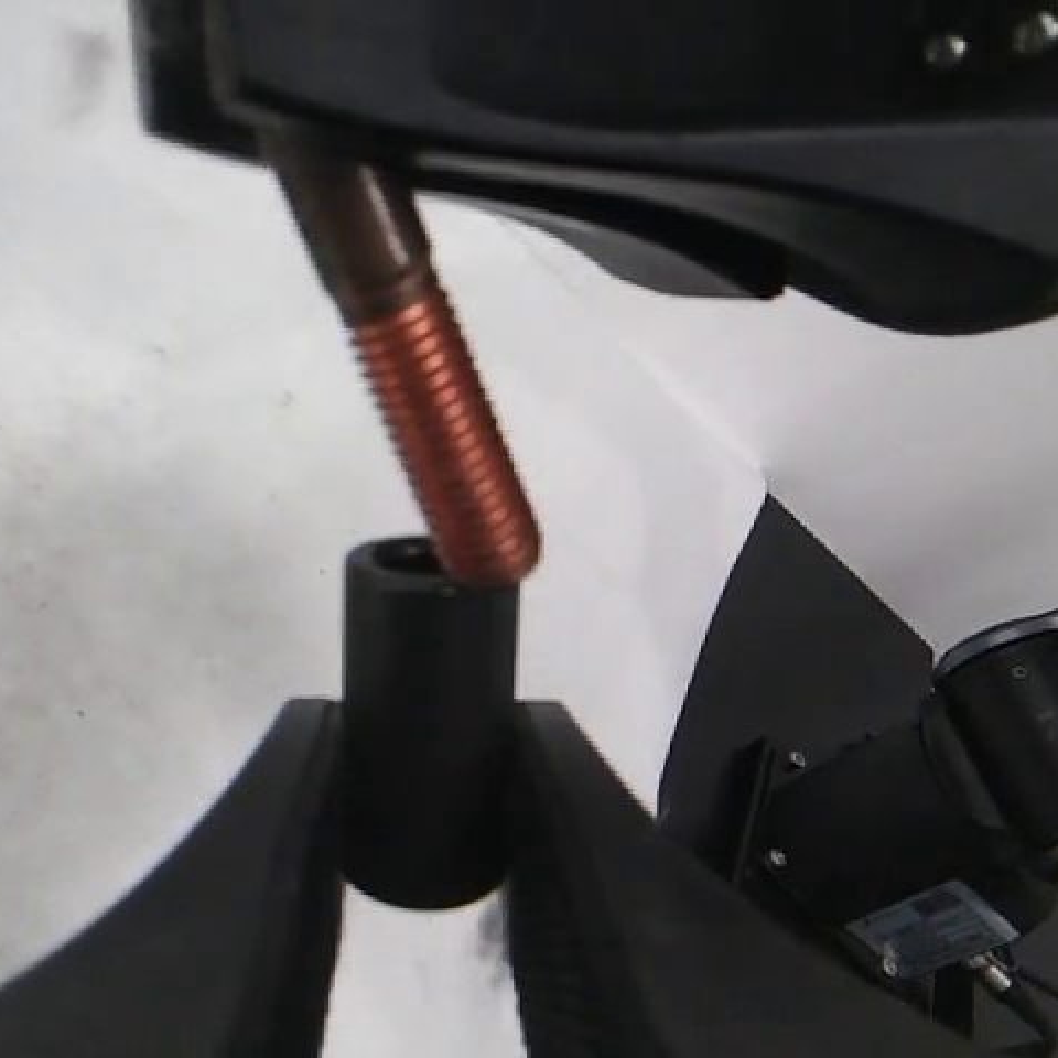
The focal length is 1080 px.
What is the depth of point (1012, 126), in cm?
8.4
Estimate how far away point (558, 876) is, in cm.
8.6
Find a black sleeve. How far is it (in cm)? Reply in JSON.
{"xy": [428, 730], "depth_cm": 10.3}
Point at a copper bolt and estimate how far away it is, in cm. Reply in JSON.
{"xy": [430, 422], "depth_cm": 8.9}
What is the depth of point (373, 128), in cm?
7.6
